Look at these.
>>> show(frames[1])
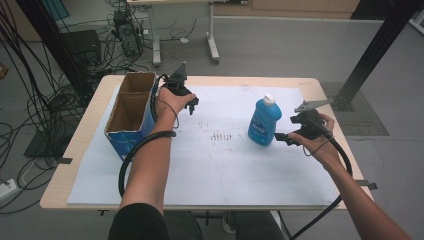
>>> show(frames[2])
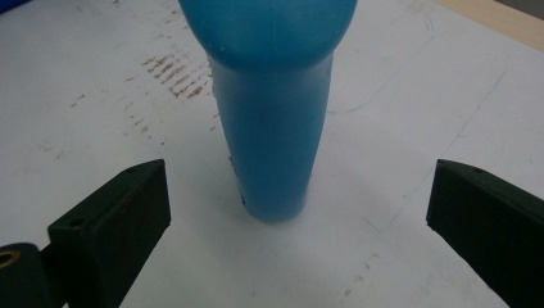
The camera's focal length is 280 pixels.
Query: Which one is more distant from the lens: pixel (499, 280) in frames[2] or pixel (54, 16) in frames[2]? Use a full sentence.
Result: Of pixel (499, 280) in frames[2] and pixel (54, 16) in frames[2], the one sitting further away is pixel (54, 16) in frames[2].
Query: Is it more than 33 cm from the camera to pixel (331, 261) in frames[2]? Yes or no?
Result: No.
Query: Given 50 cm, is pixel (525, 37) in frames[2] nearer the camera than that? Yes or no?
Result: Yes.
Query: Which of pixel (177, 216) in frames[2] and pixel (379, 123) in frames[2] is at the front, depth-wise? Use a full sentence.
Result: Depth-wise, of pixel (177, 216) in frames[2] and pixel (379, 123) in frames[2], the nearer is pixel (177, 216) in frames[2].
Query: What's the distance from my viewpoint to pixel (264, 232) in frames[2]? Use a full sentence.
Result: The camera is separated from pixel (264, 232) in frames[2] by 19.0 cm.
